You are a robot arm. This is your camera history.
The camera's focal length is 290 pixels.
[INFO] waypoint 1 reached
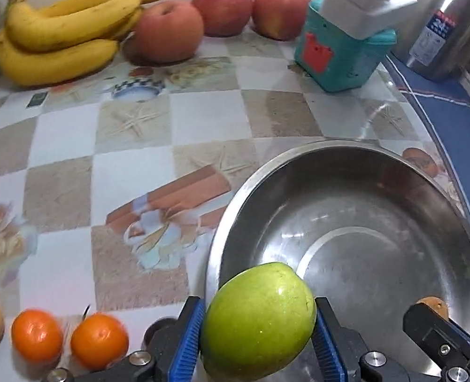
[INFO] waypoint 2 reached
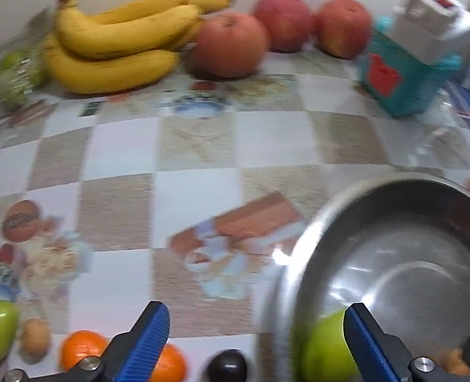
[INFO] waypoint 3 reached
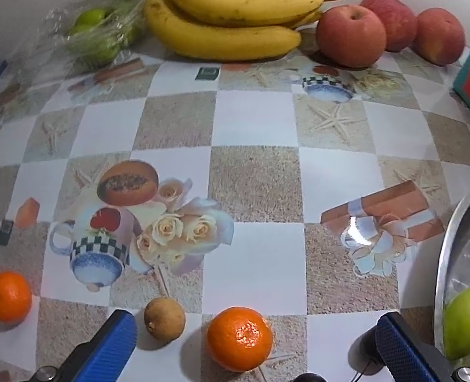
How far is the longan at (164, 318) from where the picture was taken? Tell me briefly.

0.146 meters or so.

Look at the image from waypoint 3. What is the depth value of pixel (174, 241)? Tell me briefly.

Roughly 0.189 meters from the viewpoint.

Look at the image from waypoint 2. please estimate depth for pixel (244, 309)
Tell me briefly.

I'd estimate 0.172 meters.

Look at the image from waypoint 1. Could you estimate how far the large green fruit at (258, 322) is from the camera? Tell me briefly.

The camera is 0.087 meters from the large green fruit at (258, 322).

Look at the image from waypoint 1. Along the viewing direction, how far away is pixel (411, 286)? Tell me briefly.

I'd estimate 0.195 meters.

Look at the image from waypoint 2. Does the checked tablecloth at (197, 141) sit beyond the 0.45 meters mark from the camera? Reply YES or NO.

NO

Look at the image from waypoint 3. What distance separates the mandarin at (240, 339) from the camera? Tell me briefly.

The depth is 0.132 meters.

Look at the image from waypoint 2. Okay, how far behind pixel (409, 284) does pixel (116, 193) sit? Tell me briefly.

Looks like 0.036 meters.

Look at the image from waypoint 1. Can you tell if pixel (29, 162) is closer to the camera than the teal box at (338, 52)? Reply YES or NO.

YES

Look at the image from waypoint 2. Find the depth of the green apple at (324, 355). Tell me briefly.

I'd estimate 0.130 meters.

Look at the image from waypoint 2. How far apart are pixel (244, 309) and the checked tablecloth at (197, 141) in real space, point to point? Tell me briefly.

Close to 0.137 meters.

